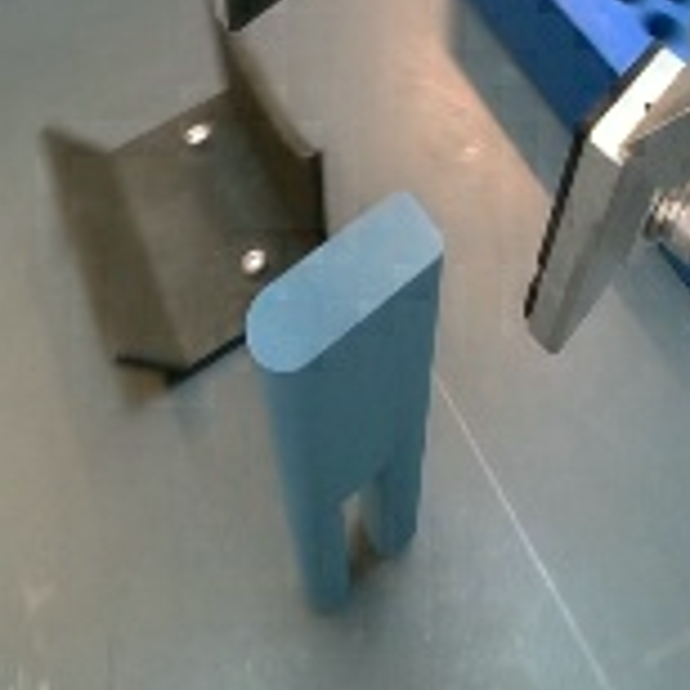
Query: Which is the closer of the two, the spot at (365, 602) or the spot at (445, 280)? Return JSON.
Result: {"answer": "spot at (365, 602)"}
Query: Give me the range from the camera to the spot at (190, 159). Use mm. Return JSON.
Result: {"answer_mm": 381}
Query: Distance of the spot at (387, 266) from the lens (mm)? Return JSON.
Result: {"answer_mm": 174}
